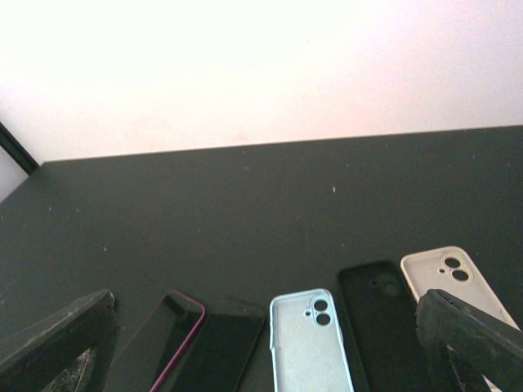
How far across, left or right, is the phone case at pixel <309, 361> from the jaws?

Right by 0.048 m

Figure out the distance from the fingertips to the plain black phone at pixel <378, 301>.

0.312 m

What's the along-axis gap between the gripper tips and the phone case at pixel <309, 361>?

0.155 m

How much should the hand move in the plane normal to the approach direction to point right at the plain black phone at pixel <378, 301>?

Right by 0.131 m, then down by 0.195 m

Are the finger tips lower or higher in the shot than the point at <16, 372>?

Higher

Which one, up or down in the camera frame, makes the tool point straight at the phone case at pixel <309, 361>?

Down

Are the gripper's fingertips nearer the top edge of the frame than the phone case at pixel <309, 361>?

Yes

